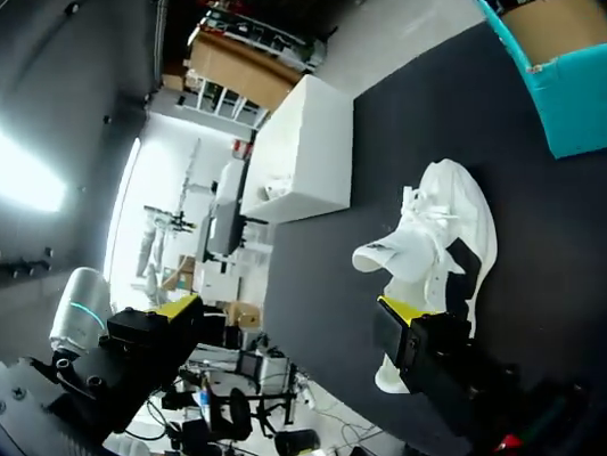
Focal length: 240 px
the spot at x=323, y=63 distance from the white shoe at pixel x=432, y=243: 333 centimetres.
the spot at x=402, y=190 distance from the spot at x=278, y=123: 46 centimetres.
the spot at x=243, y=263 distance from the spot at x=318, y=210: 331 centimetres.
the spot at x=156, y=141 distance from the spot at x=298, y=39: 335 centimetres.
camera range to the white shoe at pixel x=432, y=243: 22 centimetres.
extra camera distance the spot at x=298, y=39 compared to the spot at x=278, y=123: 192 centimetres.
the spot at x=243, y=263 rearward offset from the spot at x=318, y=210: 310 centimetres.
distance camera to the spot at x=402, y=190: 39 centimetres.
